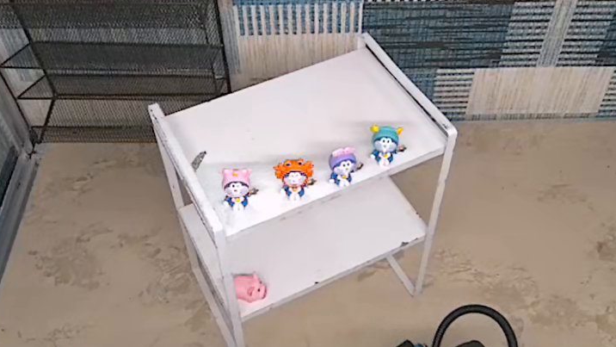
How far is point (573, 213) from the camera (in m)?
1.12
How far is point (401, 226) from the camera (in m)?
0.91
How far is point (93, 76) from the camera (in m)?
1.18
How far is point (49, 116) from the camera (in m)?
1.15
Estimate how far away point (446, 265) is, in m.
1.05
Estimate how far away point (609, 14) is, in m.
1.10
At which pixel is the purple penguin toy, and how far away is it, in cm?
(342, 162), 68.1 cm
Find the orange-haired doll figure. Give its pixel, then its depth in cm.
(294, 175), 67.1 cm
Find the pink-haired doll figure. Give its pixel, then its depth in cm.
(236, 188), 66.4 cm
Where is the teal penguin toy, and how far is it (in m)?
(385, 140), 0.701 m
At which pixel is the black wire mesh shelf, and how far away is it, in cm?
(85, 41), 111.9 cm
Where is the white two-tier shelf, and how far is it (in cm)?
(298, 176), 67.2 cm
